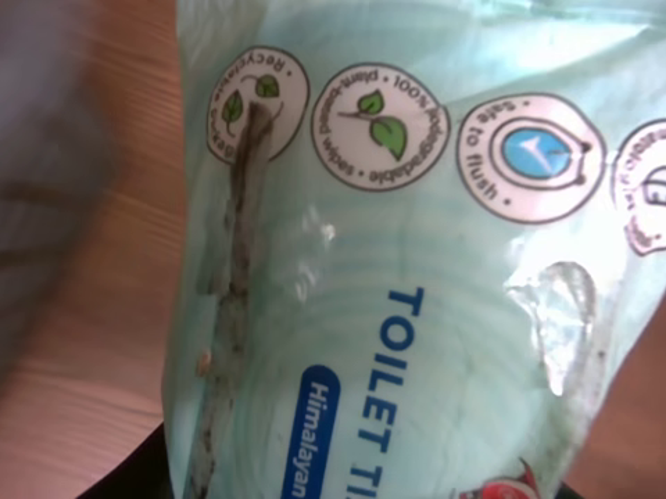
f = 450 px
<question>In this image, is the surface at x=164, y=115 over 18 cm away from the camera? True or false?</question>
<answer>true</answer>
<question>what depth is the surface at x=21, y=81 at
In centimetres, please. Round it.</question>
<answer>37</answer>
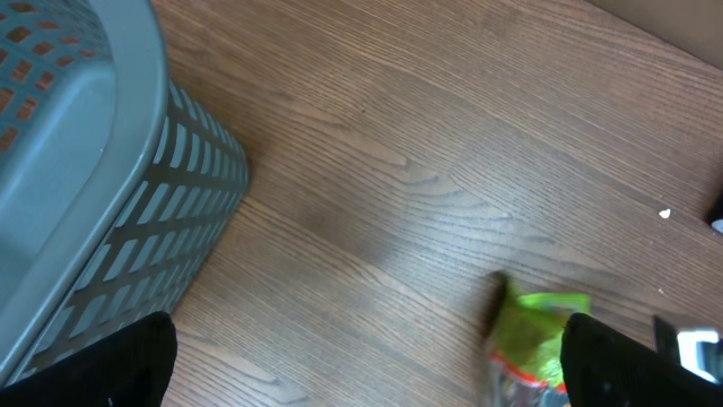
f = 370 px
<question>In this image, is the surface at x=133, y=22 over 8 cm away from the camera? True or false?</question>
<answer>true</answer>
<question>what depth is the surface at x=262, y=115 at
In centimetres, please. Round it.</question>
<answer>42</answer>
